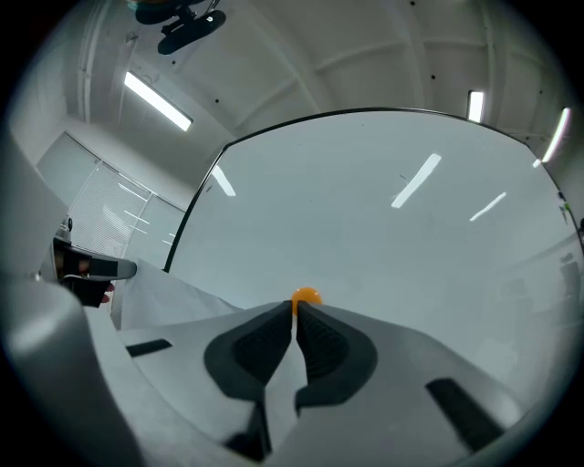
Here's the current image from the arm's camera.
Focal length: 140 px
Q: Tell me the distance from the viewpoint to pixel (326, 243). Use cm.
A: 14.1 centimeters.
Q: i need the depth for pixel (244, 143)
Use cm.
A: 35.0 centimeters.
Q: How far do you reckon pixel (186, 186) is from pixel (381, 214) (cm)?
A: 347.9 centimeters.
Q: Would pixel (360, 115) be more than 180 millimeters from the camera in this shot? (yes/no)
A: Yes.
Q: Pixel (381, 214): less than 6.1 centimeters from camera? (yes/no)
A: No.
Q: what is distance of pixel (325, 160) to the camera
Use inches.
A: 7.9 inches.
